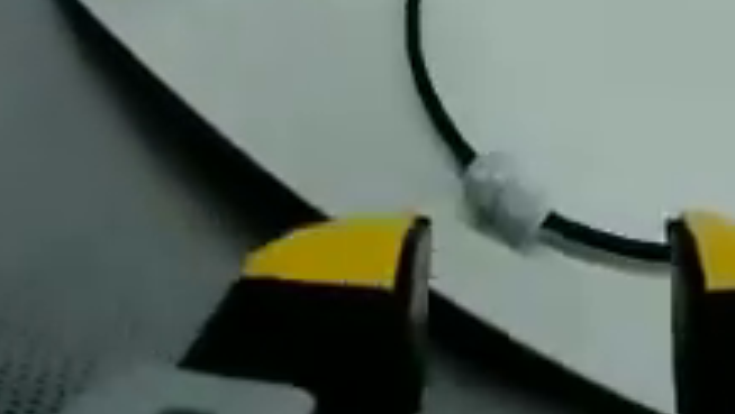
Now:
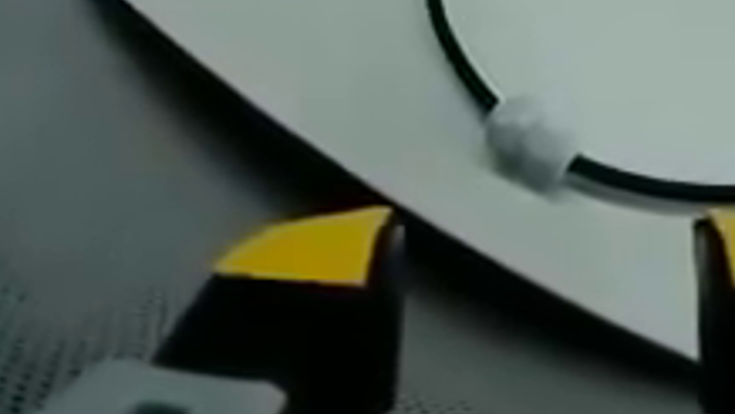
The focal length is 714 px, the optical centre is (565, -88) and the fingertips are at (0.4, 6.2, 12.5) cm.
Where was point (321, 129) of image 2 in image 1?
[294, 169]
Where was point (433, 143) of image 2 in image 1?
[409, 192]
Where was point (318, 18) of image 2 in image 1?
[299, 61]
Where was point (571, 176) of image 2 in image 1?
[545, 232]
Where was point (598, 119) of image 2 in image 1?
[572, 177]
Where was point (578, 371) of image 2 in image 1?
out of view
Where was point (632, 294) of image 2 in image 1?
[600, 349]
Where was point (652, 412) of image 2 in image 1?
out of view
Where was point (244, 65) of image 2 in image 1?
[216, 97]
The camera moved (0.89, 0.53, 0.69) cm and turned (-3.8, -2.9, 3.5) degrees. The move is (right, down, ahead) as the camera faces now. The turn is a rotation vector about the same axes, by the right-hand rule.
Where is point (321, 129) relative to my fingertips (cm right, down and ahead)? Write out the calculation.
In image 1: (294, 169)
Lens distortion: too large to triangulate
Depth ~ 25.8 cm
Right of the camera ~ -9.5 cm
Down from the camera ~ 8.5 cm
From the fingertips = (right, down, depth) - fingertips = (-9.5, 8.5, 25.8) - (0.4, 6.2, 12.5) = (-9.9, 2.3, 13.3) cm
Is that point where the fingertips would close? no
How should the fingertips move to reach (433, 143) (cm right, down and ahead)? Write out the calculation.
In image 1: (409, 192)
Lens distortion: too large to triangulate
Depth ~ 24.8 cm
Right of the camera ~ -4.8 cm
Down from the camera ~ 8.5 cm
From the fingertips = (right, down, depth) - fingertips = (-4.8, 8.5, 24.8) - (0.4, 6.2, 12.5) = (-5.2, 2.3, 12.3) cm
Is that point where the fingertips would close? no
